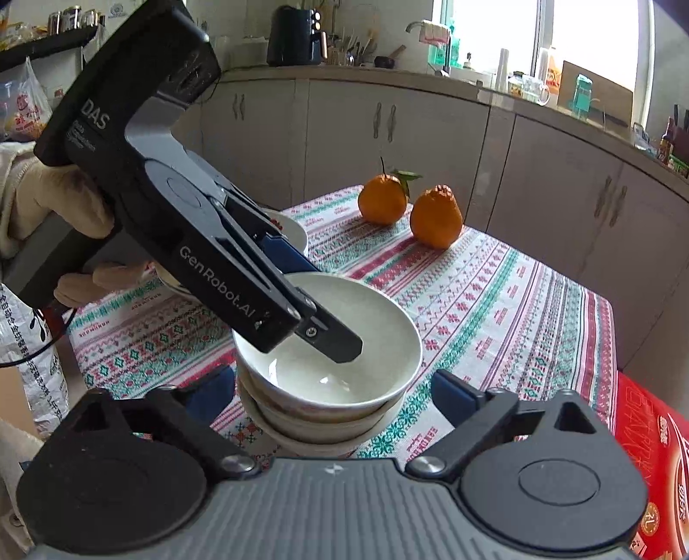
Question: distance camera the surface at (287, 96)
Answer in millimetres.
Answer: 1276 millimetres.

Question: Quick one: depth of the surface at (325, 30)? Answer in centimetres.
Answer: 145.1 centimetres.

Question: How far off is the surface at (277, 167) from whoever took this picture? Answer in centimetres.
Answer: 151.4 centimetres.

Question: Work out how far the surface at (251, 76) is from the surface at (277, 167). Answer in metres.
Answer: 0.507 metres.

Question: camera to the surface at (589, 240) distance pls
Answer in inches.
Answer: 32.9 inches.

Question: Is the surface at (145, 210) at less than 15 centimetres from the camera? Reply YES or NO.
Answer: YES.

